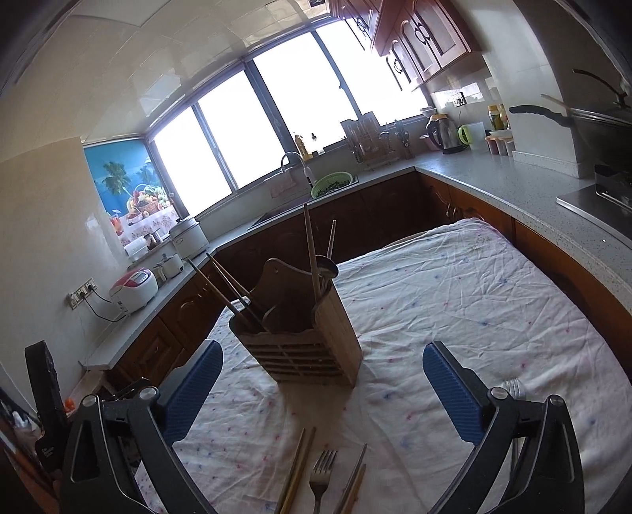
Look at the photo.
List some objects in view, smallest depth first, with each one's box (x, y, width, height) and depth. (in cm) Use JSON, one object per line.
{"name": "silver fork", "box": [309, 450, 28, 64], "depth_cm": 20.2}
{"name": "metal ladle", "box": [316, 255, 23, 40], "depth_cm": 27.1}
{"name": "wooden utensil holder", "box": [229, 259, 133, 128], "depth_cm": 28.1}
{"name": "white rice cooker", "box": [109, 268, 49, 46], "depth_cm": 105.6}
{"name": "electric kettle", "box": [427, 114, 39, 41], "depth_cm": 114.7}
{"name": "white rice cooker", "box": [169, 216, 40, 44], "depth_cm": 165.7}
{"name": "green plastic basket", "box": [311, 172, 42, 27], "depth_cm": 167.6}

